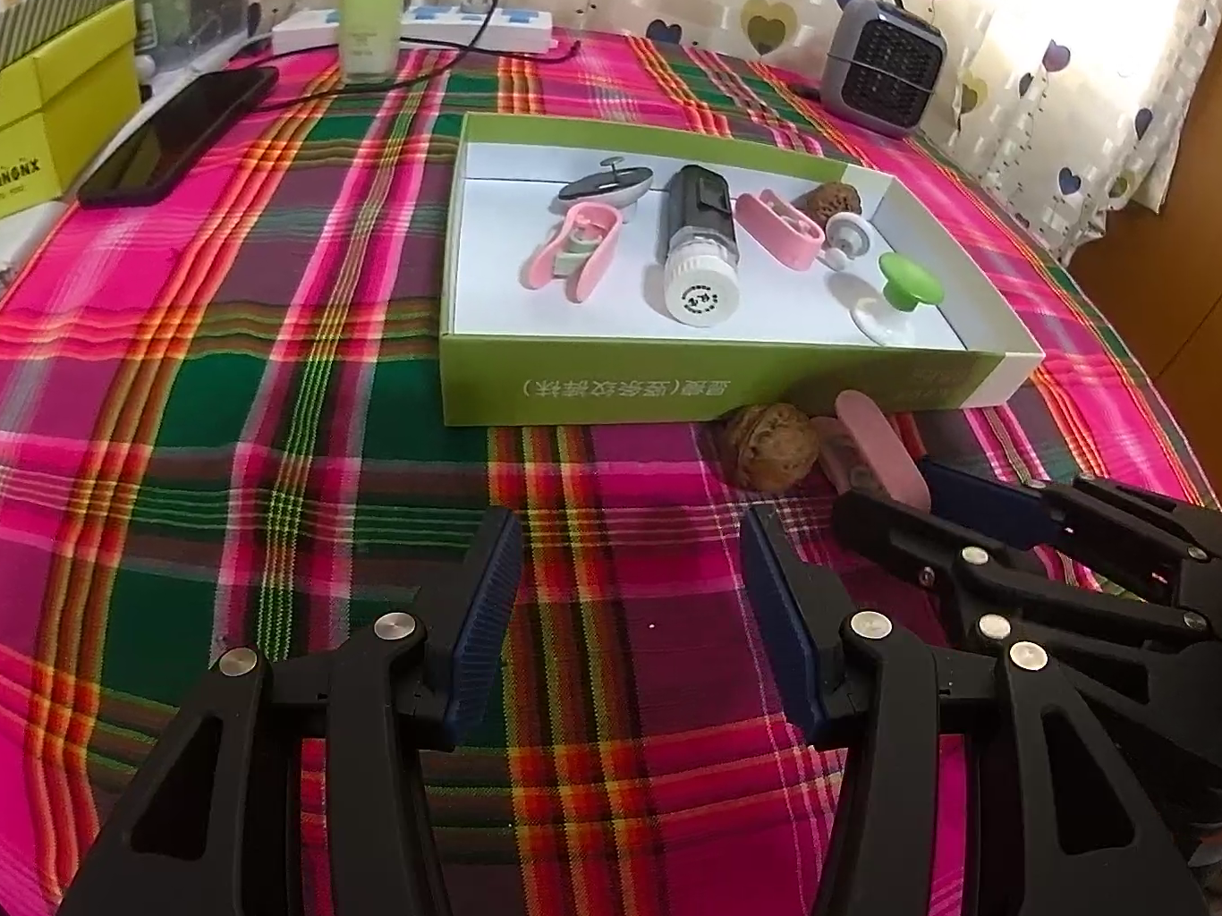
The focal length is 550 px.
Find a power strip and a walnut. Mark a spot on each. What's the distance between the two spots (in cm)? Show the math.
Power strip: pixel (444, 26), depth ≈ 36.7 cm
Walnut: pixel (767, 442), depth ≈ 14.7 cm
Gap in the image plane ≈ 36.2 cm
Depth gap = 36.7 - 14.7 = 22.0 cm
Distance = √(gap in the image plane² + depth gap²) = √(36.2² + 22.0²) = 42.4 cm
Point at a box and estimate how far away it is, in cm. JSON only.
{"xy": [523, 357], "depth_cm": 13.4}
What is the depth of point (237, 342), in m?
0.15
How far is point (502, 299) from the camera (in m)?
0.19
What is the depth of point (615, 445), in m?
0.16
